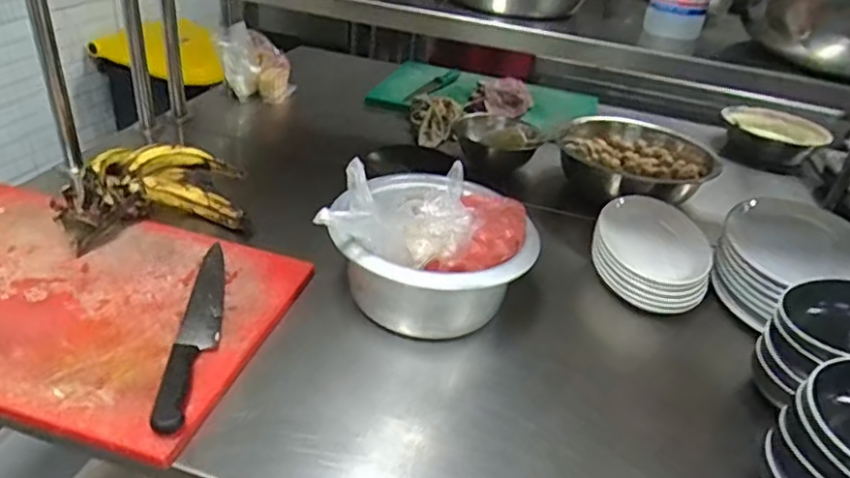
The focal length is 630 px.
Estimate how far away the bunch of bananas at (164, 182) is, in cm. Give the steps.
Opposite edges: (51, 203), (241, 175)
Real span ≈ 31.4 cm
Apparent span = √((241 - 51)² + (203 - 175)²) = 192 px
Distance from the camera = focal length · real span / apparent span = 630 · 31.4 / 192 = 103.0 cm
